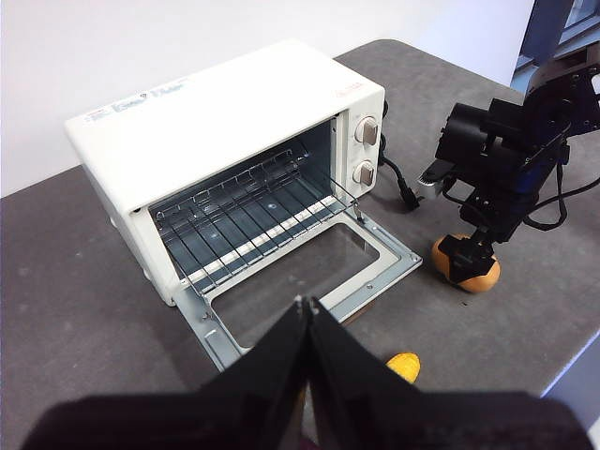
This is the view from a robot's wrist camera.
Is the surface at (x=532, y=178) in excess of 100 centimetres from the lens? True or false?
False.
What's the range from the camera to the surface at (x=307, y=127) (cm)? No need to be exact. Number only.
51
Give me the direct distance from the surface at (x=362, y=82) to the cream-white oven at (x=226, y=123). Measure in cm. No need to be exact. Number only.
19
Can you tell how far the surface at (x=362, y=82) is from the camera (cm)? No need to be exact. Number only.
56
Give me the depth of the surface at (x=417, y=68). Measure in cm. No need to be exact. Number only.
100
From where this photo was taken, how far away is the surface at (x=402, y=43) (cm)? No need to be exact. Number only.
109
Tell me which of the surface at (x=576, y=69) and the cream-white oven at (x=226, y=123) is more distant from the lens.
cream-white oven at (x=226, y=123)
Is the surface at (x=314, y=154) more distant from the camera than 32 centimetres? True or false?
True.
